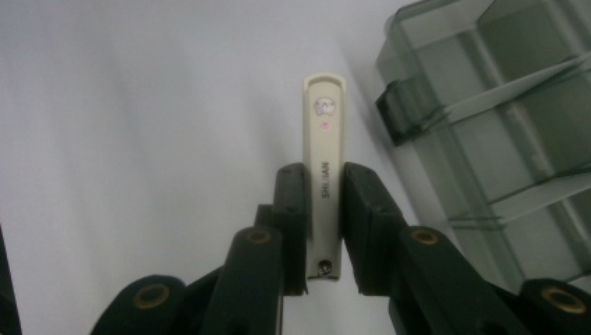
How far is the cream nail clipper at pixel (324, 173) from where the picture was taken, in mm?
86 mm
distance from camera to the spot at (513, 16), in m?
0.144 m
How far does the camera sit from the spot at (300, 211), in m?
0.073 m
